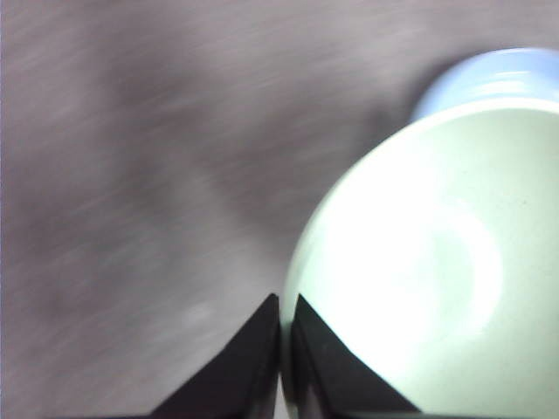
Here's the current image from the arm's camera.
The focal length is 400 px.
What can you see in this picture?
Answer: Dark gripper fingers are at the rim of a smooth, pale greenish-white round dish, with a blue rounded object partly hidden behind it on a blurry dark surface.
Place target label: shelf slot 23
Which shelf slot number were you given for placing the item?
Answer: Slot 23
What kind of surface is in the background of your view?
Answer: A dark greyish-brown surface
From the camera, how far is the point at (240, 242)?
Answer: approx. 25.9 cm
